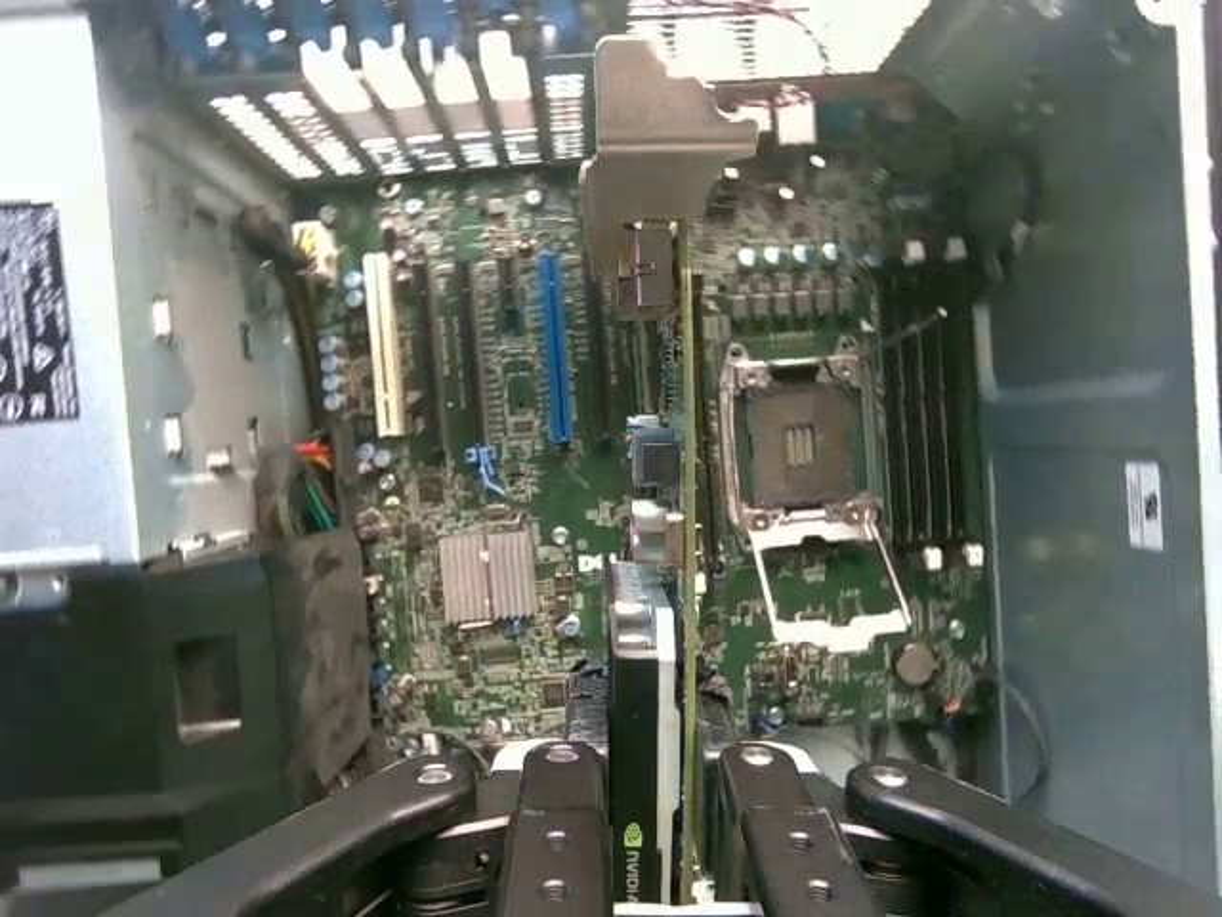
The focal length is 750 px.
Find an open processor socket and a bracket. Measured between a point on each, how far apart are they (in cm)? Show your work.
Open processor socket: at (802, 442), depth ≈ 37.1 cm
Bracket: at (659, 136), depth ≈ 12.3 cm
Gap across the image ≈ 9.7 cm
Depth gap = 37.1 − 12.3 = 24.8 cm
Straight-line distance = √(gap across the image² + depth gap²) = √(9.7² + 24.8²) = 26.6 cm
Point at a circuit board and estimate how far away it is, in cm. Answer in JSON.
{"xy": [497, 442], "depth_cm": 36.9}
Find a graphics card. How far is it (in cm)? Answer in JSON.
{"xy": [650, 671], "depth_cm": 12.3}
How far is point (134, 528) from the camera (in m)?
0.223
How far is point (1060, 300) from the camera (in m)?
0.305
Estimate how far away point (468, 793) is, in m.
0.096
